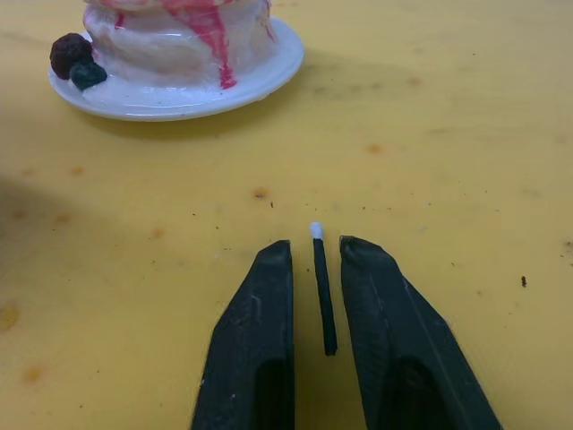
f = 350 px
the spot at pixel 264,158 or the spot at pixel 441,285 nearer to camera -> It's the spot at pixel 441,285.
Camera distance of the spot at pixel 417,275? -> That's 4.0 inches.
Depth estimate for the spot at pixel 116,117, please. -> Roughly 5.5 inches from the viewpoint.
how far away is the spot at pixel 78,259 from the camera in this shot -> Estimated at 4.1 inches.
